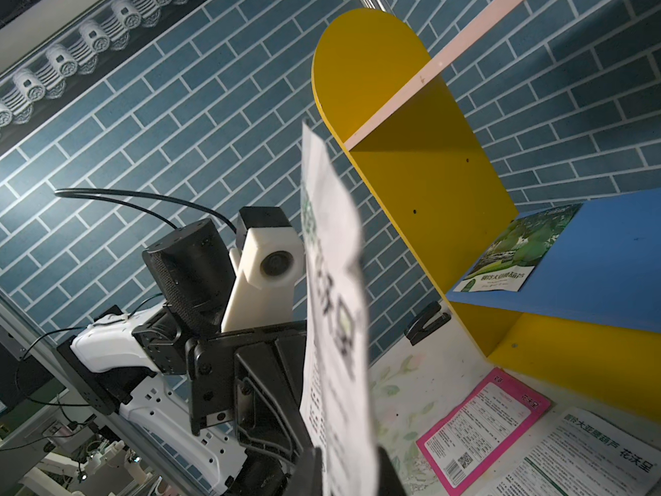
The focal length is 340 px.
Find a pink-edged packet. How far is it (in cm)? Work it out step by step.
Position in the image: (468, 439)
Endpoints: (434, 471), (524, 385)
Apparent span = √((524 - 434)² + (471 - 385)²) = 124 px
Physical span ≈ 17.4 cm
Depth = focal length · physical span / apparent span = 340 · 17.4 / 124 = 47.7 cm
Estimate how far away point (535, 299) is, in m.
0.393
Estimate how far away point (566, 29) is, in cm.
51.1
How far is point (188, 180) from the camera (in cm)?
74.5
